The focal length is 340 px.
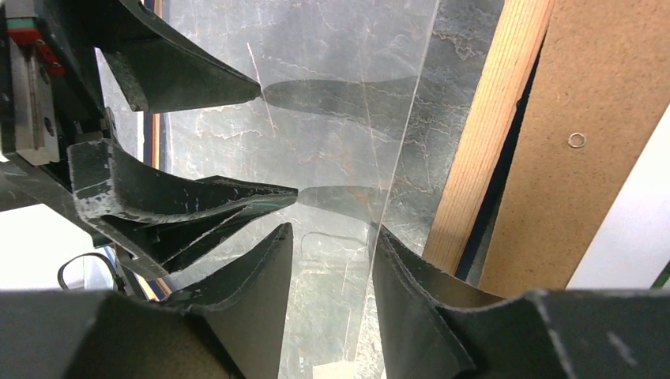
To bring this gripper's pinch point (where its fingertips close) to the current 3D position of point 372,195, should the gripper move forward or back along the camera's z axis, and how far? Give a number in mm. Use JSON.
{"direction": "forward", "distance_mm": 28}

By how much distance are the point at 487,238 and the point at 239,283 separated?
94mm

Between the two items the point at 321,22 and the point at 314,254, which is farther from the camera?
the point at 314,254

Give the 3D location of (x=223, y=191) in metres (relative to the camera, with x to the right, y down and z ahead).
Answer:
(-0.048, 0.000, 0.149)

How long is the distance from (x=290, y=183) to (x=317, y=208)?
2.7 cm

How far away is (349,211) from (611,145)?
0.13m

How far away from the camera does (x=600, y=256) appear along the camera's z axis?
0.285 ft

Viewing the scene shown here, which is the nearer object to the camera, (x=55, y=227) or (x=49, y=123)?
(x=49, y=123)

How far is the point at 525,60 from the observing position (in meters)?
0.11

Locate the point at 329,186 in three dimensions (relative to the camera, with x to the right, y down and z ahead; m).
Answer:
(-0.003, -0.002, 0.197)

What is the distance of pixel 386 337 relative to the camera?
0.10 m

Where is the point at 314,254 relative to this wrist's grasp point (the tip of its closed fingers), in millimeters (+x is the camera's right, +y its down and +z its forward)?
(-10, 23, 64)

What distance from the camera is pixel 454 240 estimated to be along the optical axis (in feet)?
0.43

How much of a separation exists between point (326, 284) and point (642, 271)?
0.508 ft

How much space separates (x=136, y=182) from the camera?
103 mm

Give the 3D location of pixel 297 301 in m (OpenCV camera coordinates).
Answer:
(-0.024, 0.075, 0.231)

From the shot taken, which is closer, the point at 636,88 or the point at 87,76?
the point at 636,88

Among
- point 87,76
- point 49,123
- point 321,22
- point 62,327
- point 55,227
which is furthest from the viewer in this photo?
point 55,227

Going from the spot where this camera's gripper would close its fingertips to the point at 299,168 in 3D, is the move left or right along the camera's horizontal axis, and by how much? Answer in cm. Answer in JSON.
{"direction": "left", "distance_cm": 2.0}

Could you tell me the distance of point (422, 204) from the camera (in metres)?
0.16

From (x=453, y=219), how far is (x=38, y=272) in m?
0.82

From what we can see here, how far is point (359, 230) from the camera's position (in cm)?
18.6

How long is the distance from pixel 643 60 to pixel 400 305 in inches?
2.94

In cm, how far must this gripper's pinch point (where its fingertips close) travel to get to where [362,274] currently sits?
5.2

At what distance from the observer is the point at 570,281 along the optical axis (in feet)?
0.30

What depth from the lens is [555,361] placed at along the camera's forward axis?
0.100 ft

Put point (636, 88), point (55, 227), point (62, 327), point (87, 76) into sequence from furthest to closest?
point (55, 227) > point (87, 76) > point (636, 88) > point (62, 327)
